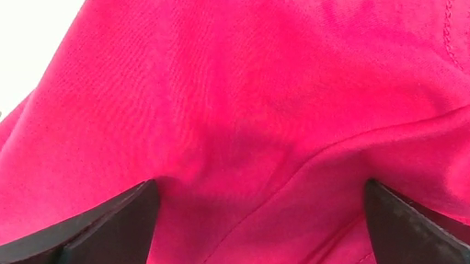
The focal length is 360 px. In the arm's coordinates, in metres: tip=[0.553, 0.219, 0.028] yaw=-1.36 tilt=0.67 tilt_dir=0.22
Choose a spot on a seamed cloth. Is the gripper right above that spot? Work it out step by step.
Seamed cloth: at (311, 54)
Going straight down, the gripper lands at: (259, 186)
Error right in the picture ≈ 0.019 m
Error up in the picture ≈ 0.052 m
Picture right, in the arm's axes = (cos(yaw), sin(yaw)) = (cos(-1.36), sin(-1.36)) = (0.209, -0.978)
Picture up, in the arm's axes = (-sin(yaw), cos(yaw)) = (0.978, 0.209)
Move = error right × picture right + error up × picture up = 0.019 × (0.209, -0.978) + 0.052 × (0.978, 0.209) = (0.055, -0.008) m
New position = tip + move = (0.553, 0.219) + (0.055, -0.008) = (0.608, 0.211) m
Distance to move = √(0.055² + (-0.008)²) = 0.056 m
Lined up (within 0.02 m)? 0.056 ≥ 0.02, so no
